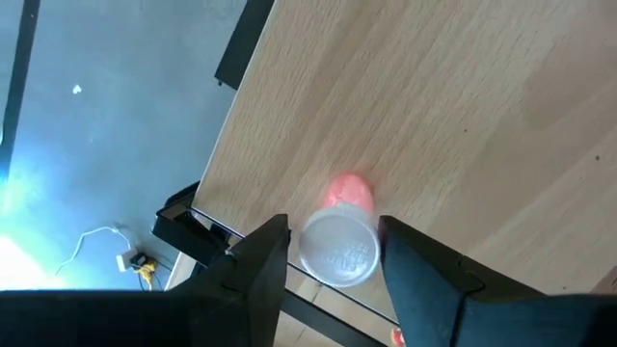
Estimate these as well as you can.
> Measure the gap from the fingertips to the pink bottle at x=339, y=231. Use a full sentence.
The pink bottle at x=339, y=231 lies roughly 0.7cm from the fingertips.
